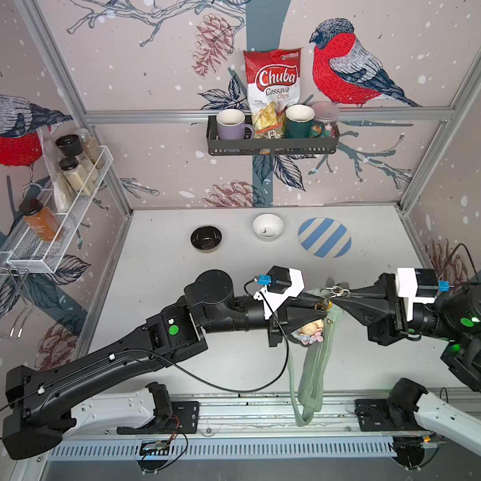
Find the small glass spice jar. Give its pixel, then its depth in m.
(89, 146), 0.854 m
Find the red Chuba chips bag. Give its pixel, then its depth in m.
(272, 74), 0.792 m
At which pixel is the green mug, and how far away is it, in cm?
(299, 123), 80.8 cm
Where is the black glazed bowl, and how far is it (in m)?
(206, 239), 1.083 m
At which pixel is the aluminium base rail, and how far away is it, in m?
(247, 427), 0.735 m
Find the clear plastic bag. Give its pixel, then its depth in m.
(63, 199), 0.717 m
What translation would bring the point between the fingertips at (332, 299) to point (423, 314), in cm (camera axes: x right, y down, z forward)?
13.5, 1.9, -1.9
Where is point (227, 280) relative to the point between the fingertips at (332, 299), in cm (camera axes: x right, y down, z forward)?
-16.5, -3.6, -3.9
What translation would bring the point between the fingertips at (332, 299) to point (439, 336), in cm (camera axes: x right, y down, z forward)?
16.5, 5.5, -1.1
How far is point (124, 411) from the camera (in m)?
0.568
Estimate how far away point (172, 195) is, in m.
1.228
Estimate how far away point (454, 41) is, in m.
0.803
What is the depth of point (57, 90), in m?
0.854
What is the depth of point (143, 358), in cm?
42.6
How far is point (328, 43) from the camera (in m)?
0.825
